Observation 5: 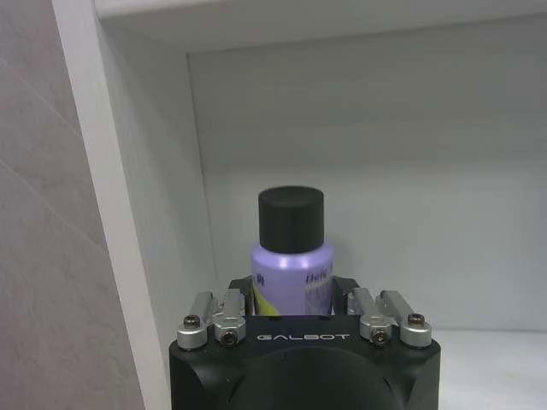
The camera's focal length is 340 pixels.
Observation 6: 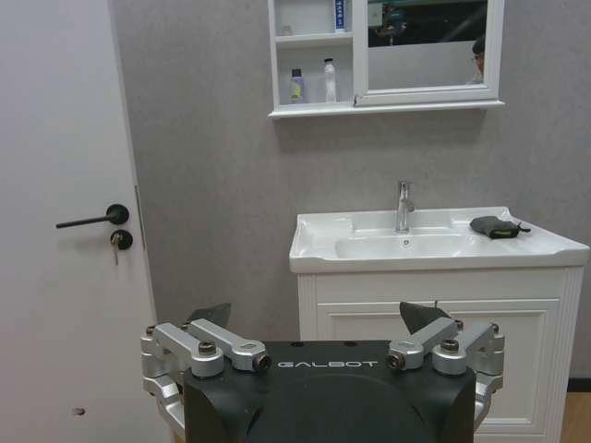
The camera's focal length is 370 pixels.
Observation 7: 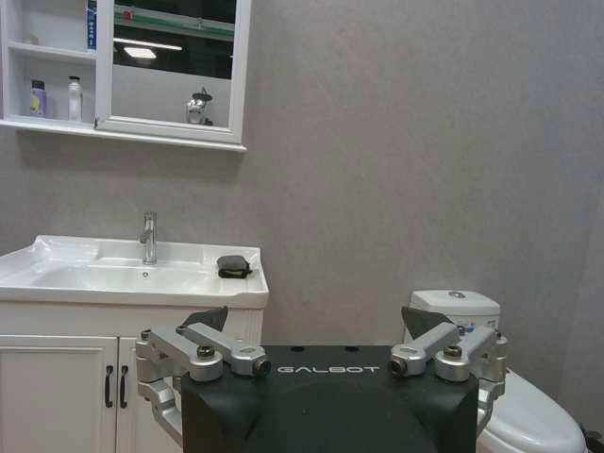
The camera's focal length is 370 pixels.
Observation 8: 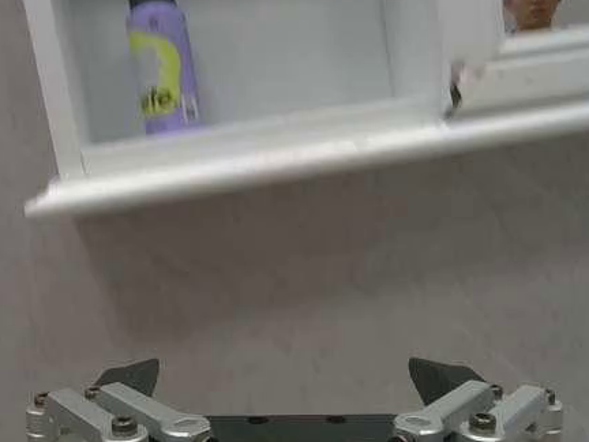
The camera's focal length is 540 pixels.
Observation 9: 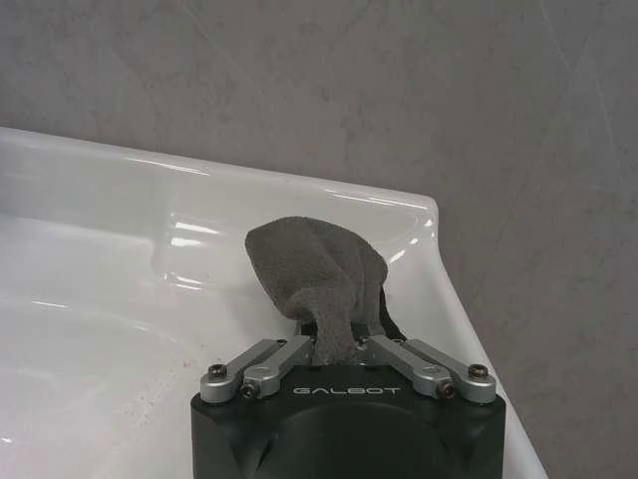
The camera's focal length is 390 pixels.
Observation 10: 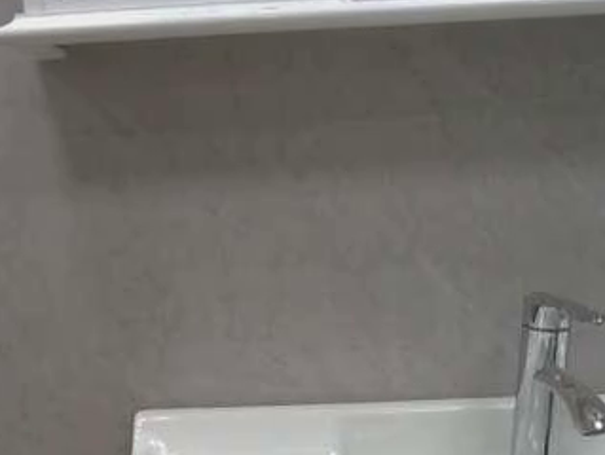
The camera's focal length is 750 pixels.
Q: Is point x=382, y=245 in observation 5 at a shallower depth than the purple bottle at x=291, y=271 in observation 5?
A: no
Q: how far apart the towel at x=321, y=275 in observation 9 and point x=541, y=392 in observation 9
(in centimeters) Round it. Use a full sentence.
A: Measured in 3D, the distance from the towel at x=321, y=275 in observation 9 to point x=541, y=392 in observation 9 is 41 cm.
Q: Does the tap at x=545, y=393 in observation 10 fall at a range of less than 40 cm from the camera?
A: no
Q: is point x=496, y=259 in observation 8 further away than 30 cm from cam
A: yes
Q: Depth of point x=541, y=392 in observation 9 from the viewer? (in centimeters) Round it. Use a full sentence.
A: The image puts point x=541, y=392 in observation 9 at a depth of 45 cm.
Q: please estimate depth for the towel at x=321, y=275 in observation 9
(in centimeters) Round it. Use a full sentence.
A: The towel at x=321, y=275 in observation 9 sits 18 cm from the camera.
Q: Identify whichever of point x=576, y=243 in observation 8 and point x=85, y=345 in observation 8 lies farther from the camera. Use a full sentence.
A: Comparing point x=576, y=243 in observation 8 with point x=85, y=345 in observation 8, the object at greater depth is point x=576, y=243 in observation 8.
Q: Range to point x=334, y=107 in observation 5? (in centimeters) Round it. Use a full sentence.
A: Point x=334, y=107 in observation 5 is at a depth of 21 cm.
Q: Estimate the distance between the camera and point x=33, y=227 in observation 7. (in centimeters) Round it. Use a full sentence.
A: In camera coordinates, point x=33, y=227 in observation 7 has a depth of 129 cm.
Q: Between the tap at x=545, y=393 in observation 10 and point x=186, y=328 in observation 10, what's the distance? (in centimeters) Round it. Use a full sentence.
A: The Euclidean distance from the tap at x=545, y=393 in observation 10 to point x=186, y=328 in observation 10 measures 35 cm.
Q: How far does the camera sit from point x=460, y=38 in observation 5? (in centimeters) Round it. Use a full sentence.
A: From the look of it, point x=460, y=38 in observation 5 is 19 cm from the camera.
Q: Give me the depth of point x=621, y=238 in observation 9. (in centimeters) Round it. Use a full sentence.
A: Measured from the camera, point x=621, y=238 in observation 9 is 35 cm away.
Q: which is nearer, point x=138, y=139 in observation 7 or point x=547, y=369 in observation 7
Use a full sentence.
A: Looking at point x=138, y=139 in observation 7 and point x=547, y=369 in observation 7, the camera sits closer to point x=138, y=139 in observation 7.
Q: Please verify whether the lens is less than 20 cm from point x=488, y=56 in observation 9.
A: no
